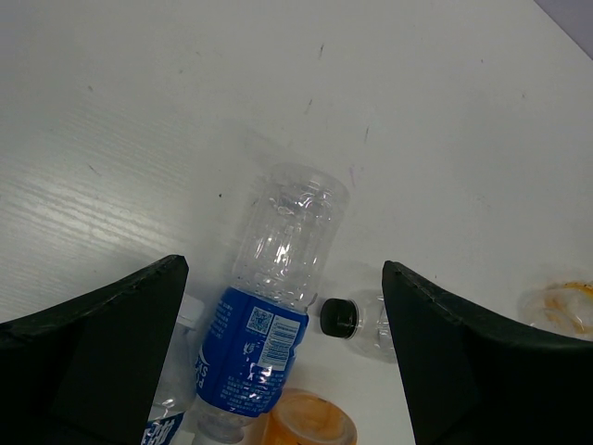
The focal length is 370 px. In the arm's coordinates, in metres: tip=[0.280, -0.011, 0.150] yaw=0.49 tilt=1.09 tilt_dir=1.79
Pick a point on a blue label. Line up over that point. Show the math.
Blue label: pixel (246, 357)
Spot straight below the gripper: (205, 270)
Offset right in the image ≈ 0.014 m
Offset up in the image ≈ -0.053 m
Image right, in the arm's axes = (cos(yaw), sin(yaw)) = (cos(0.49), sin(0.49)) = (0.882, 0.471)
Image up, in the arm's axes = (-sin(yaw), cos(yaw)) = (-0.471, 0.882)
Move = offset right × image right + offset up × image up = 0.014 × (0.882, 0.471) + (-0.053) × (-0.471, 0.882) = (0.037, -0.040) m
Target = tip + move = (0.280, -0.011) + (0.037, -0.040) = (0.317, -0.051) m
Length of the move = √(0.037² + (-0.040)²) = 0.054 m
Lined up before moving (within 0.02 m)? 0.054 ≥ 0.02, so no
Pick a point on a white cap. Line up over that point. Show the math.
White cap: pixel (192, 308)
Spot straight below the gripper: (205, 270)
Offset right in the image ≈ -0.017 m
Offset up in the image ≈ -0.024 m
Image right, in the arm's axes = (cos(yaw), sin(yaw)) = (cos(0.49), sin(0.49)) = (0.882, 0.471)
Image up, in the arm's axes = (-sin(yaw), cos(yaw)) = (-0.471, 0.882)
Move = offset right × image right + offset up × image up = -0.017 × (0.882, 0.471) + (-0.024) × (-0.471, 0.882) = (-0.004, -0.029) m
Target = tip + move = (0.280, -0.011) + (-0.004, -0.029) = (0.276, -0.040) m
Length of the move = √((-0.004)² + (-0.029)²) = 0.029 m
Lined up before moving (within 0.02 m)? 0.029 ≥ 0.02, so no
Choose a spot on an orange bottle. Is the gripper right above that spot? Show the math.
Orange bottle: pixel (303, 419)
Spot straight below the gripper: (205, 270)
Offset right in the image ≈ 0.064 m
Offset up in the image ≈ -0.102 m
Image right, in the arm's axes = (cos(yaw), sin(yaw)) = (cos(0.49), sin(0.49)) = (0.882, 0.471)
Image up, in the arm's axes = (-sin(yaw), cos(yaw)) = (-0.471, 0.882)
Move = offset right × image right + offset up × image up = 0.064 × (0.882, 0.471) + (-0.102) × (-0.471, 0.882) = (0.104, -0.060) m
Target = tip + move = (0.280, -0.011) + (0.104, -0.060) = (0.384, -0.071) m
Length of the move = √(0.104² + (-0.060)²) = 0.120 m
Lined up (within 0.02 m)? 0.120 ≥ 0.02, so no
